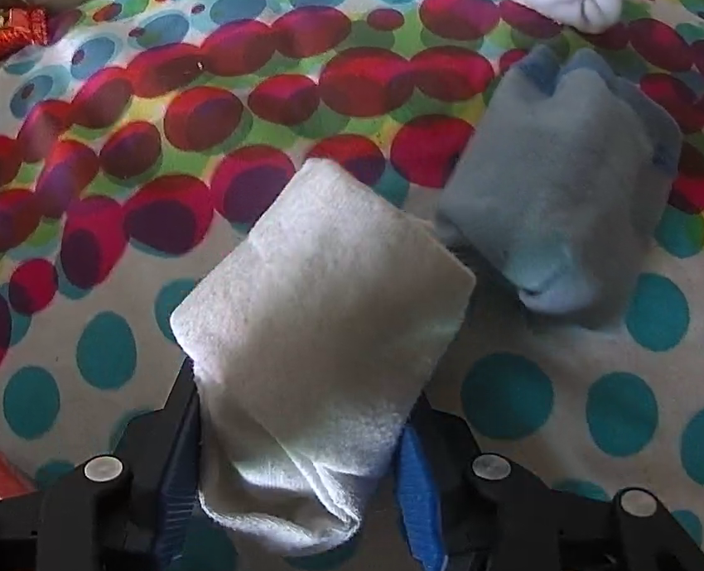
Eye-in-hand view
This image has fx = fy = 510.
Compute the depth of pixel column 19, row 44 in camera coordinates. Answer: 7.7 inches
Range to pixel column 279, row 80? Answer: 6.9 inches
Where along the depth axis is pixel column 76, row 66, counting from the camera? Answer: 7.4 inches
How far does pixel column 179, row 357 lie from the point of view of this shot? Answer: 5.4 inches
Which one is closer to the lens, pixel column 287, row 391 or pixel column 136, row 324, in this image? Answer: pixel column 287, row 391
